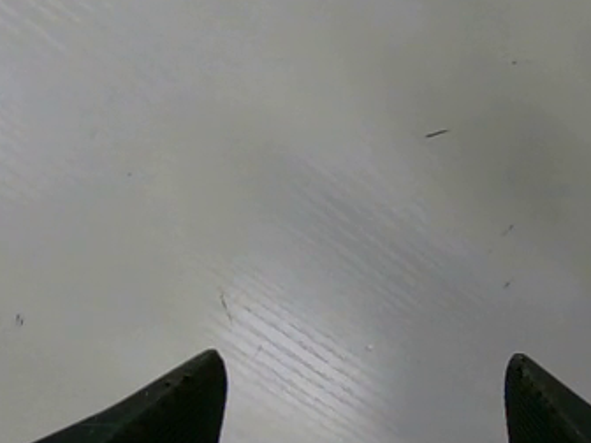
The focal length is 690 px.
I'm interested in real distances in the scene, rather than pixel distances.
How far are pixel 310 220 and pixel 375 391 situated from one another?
0.080 metres

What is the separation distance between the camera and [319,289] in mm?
257

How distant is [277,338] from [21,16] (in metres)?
0.135

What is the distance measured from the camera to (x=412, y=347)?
0.881 feet

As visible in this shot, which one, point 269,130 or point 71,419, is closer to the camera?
point 269,130

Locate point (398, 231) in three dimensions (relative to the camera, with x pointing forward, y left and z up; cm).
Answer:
(24.9, -3.7, -0.4)

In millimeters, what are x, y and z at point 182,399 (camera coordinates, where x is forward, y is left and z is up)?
(121, 20, -31)

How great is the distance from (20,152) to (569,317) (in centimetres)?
20.8

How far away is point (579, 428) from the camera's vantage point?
9.3 centimetres

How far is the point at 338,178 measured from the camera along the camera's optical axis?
0.241 meters

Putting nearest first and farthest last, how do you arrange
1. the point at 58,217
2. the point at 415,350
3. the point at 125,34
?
1. the point at 125,34
2. the point at 58,217
3. the point at 415,350

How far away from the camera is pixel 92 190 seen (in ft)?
0.788

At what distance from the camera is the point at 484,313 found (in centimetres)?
26.4

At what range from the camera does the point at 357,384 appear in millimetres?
274

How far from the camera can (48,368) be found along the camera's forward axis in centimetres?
26.6

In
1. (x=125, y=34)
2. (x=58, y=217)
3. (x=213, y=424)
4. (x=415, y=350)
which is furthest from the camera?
(x=415, y=350)

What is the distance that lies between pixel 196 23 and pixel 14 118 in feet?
0.211

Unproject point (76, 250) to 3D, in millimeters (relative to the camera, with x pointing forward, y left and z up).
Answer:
(248, 74, -10)

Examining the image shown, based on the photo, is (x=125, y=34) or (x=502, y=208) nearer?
(x=125, y=34)

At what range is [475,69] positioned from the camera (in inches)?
8.96

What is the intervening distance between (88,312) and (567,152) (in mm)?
181

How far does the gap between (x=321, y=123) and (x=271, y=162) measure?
0.021m
